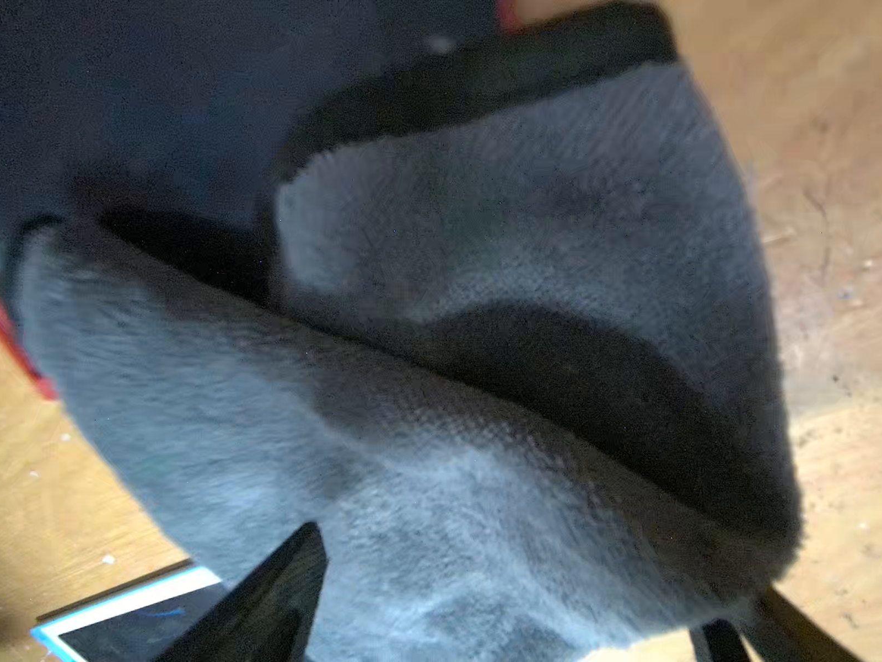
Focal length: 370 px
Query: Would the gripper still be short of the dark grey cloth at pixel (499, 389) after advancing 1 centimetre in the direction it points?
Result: Yes.
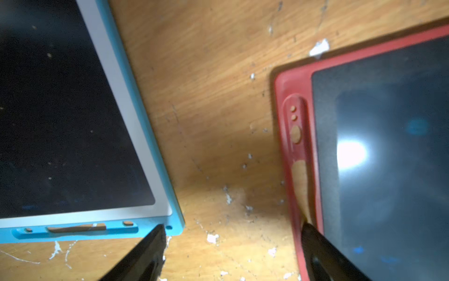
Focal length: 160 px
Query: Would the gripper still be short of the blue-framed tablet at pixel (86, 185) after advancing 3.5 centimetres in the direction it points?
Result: No.
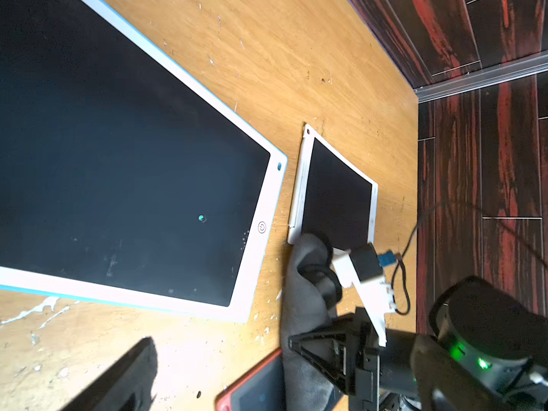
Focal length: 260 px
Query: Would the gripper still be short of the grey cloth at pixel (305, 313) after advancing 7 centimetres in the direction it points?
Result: Yes.
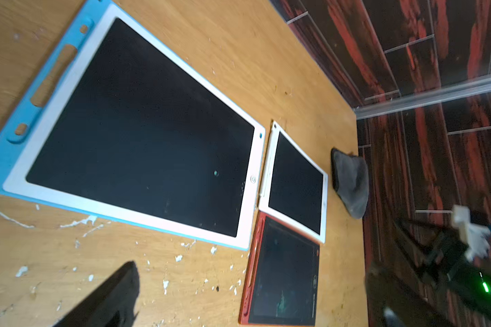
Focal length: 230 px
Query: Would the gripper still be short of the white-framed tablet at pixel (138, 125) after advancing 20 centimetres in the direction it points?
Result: No.
